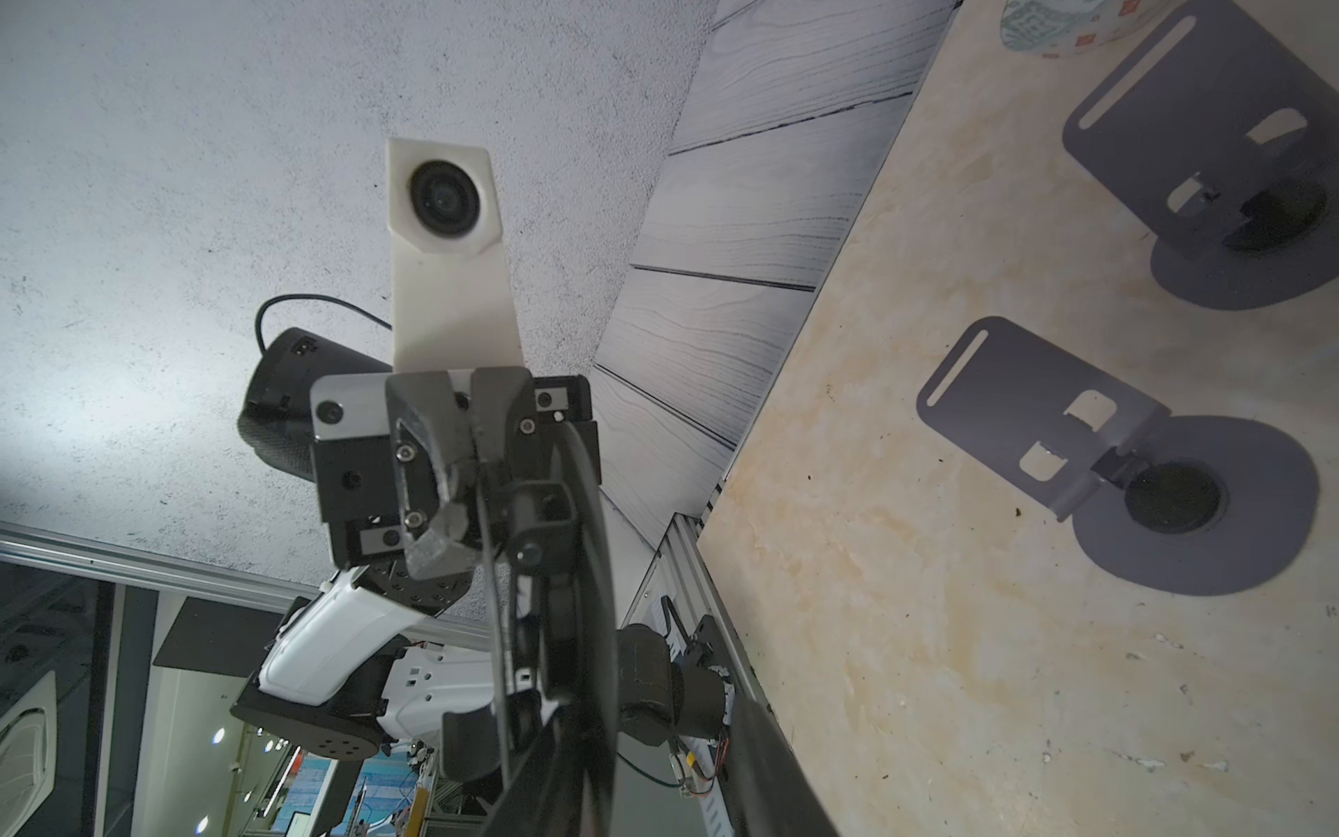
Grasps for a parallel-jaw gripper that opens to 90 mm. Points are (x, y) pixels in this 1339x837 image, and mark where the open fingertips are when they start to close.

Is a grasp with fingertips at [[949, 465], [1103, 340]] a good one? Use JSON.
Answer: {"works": true}

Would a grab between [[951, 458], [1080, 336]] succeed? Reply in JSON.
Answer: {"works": true}

